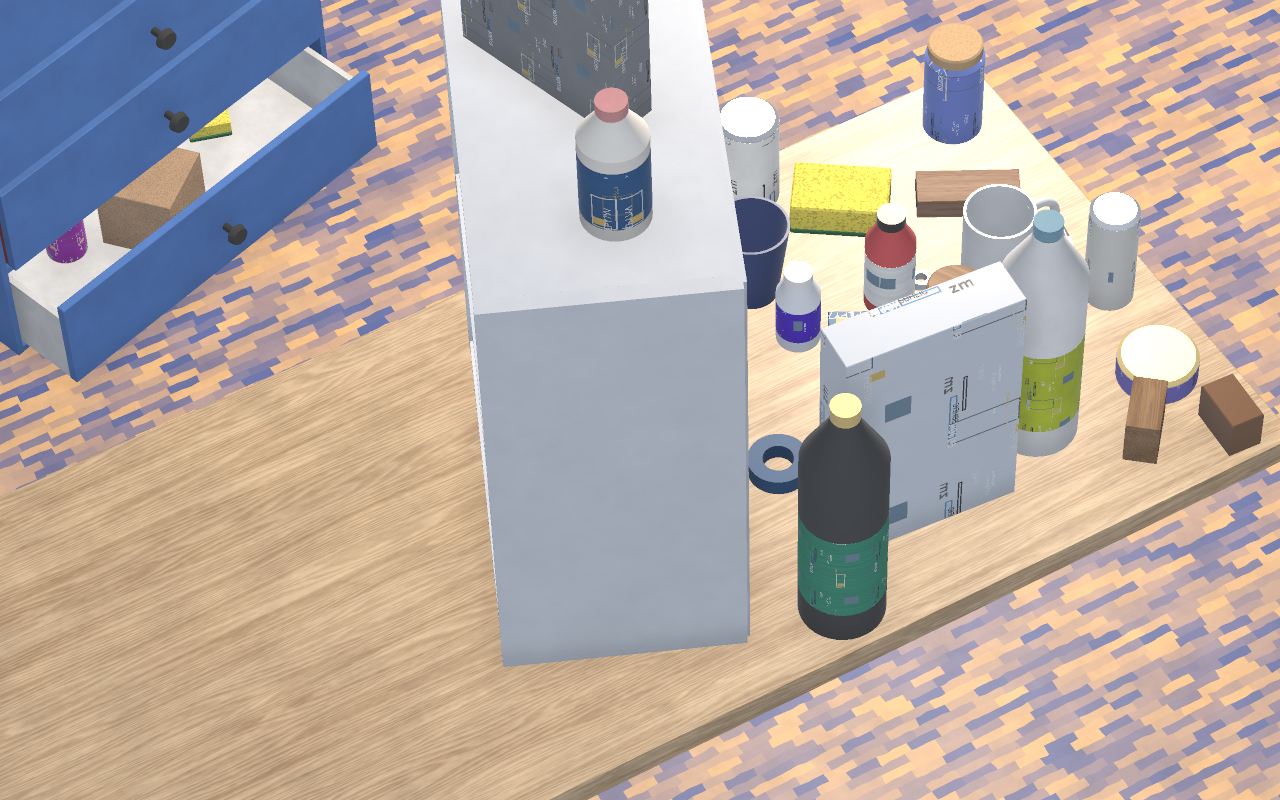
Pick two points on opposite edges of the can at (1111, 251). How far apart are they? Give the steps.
Physical size ≈ 5.1 cm
Edge pixels: (1086, 249), (1136, 253)
Size in pixels = √((1136 - 1086)² + (253 - 249)²) = 50 px
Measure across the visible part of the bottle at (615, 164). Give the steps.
Physical size ≈ 6.5 cm
Edge pixels: (577, 166), (650, 163)
Size in pixels = √((650 - 577)² + (166 - 163)²) = 73 px
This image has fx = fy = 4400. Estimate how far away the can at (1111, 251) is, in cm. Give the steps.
Depth = focal length × physical size / size in pixels = 4400 × 5.1 / 50 = 448.8 cm
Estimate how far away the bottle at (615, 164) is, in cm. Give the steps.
Depth = focal length × physical size / size in pixels = 4400 × 6.5 / 73 = 391.8 cm
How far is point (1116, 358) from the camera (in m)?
4.515
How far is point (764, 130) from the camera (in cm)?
460.0
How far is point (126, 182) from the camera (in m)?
5.499
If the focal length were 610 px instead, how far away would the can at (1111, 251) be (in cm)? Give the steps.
Depth = focal length × physical size / size in pixels = 610 × 5.1 / 50 = 62.2 cm
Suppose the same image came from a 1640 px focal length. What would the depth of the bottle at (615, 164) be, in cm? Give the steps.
Depth = focal length × physical size / size in pixels = 1640 × 6.5 / 73 = 146.0 cm
